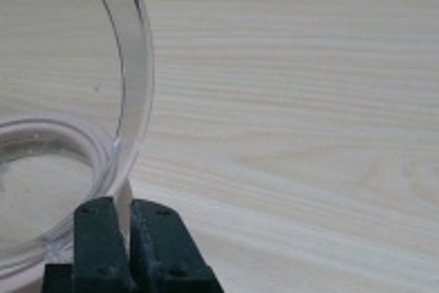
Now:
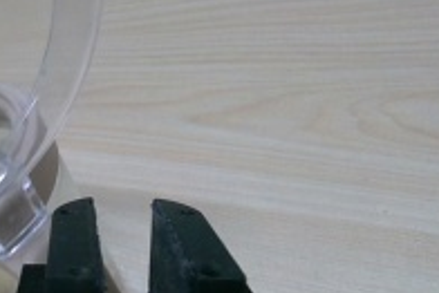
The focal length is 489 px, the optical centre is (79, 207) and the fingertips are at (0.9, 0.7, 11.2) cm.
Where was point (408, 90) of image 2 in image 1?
out of view
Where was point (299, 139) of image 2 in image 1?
[351, 195]
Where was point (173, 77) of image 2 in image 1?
[224, 114]
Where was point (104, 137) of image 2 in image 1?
[151, 168]
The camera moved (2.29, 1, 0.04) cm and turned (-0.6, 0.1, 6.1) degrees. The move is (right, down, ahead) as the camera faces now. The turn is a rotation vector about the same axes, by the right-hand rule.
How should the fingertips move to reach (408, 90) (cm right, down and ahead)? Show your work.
In image 1: out of view, so can't triangulate
Depth by eye ~ 22.5 cm
Right of the camera ~ 15.3 cm
Down from the camera ~ -5.5 cm
From the fingertips = (right, down, depth) - fingertips = (15.3, -5.5, 22.5) - (0.9, 0.7, 11.2) = (14.4, -6.2, 11.3) cm
Between the fingers? no
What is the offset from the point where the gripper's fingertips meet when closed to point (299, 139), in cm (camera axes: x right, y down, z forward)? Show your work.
In image 1: (351, 195)
Lens distortion: small
Corrected for the turn = (351, 195) rotated by (0.6, -0.1, -6.1) degrees = (347, 161)
Disparity in x = 347 - 299 = 48 px
Pixels from centre = 347 - 79 = 268 px
Depth = (focal length * move right - pixels from centre * move ahead) / disparity = (489 * 2.29 - 268 * 0.04) / 48 = (1119.81 - 10.72) / 48 = 1109.09 / 48 = 23.1 cm
Right of the camera = (x - centre x) * depth / focal length = (299 - 79) * 23.1 / 489 = 10.4 cm
Down from the camera = (y - centre y) * depth / focal length = (139 - 207) * 23.1 / 489 = -3.2 cm
From the fingertips = (right, down, depth) - fingertips = (10.4, -3.2, 23.1) - (0.9, 0.7, 11.2) = (9.5, -3.9, 11.9) cm
Between the fingers? no
